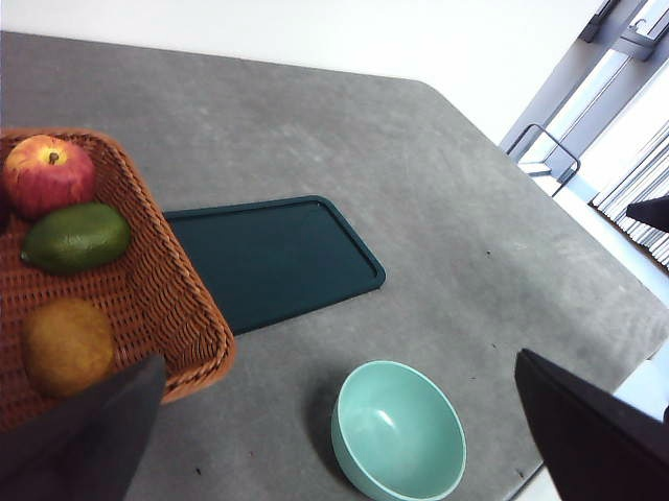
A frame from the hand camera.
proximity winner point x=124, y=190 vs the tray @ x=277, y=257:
point x=124, y=190
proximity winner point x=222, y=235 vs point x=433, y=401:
point x=433, y=401
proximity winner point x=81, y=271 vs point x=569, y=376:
point x=569, y=376
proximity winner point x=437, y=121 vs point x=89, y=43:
point x=89, y=43
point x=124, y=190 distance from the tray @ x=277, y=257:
17.4 centimeters
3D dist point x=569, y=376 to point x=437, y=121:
101.7 centimeters
